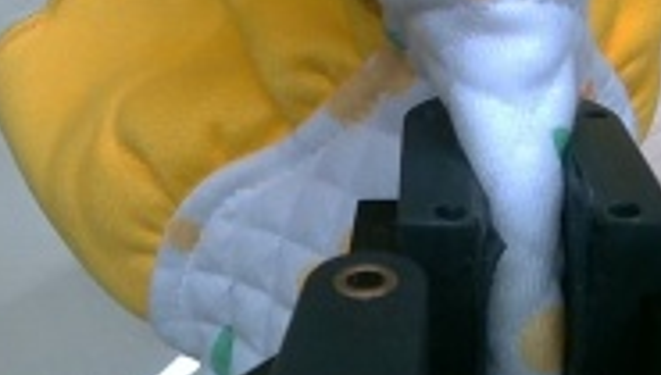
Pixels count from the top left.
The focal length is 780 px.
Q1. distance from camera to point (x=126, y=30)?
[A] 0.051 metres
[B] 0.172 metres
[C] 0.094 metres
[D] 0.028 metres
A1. [B] 0.172 metres

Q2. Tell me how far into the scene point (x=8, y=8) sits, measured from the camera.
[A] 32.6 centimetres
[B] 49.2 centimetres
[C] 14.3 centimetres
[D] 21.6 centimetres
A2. [A] 32.6 centimetres

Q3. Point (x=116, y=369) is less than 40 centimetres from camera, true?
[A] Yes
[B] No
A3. [A] Yes

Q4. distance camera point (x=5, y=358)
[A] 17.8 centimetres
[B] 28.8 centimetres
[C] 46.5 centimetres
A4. [B] 28.8 centimetres

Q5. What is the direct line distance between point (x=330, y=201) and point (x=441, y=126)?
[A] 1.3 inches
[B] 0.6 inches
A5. [A] 1.3 inches

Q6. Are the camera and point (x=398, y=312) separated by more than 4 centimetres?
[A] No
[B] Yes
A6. [B] Yes

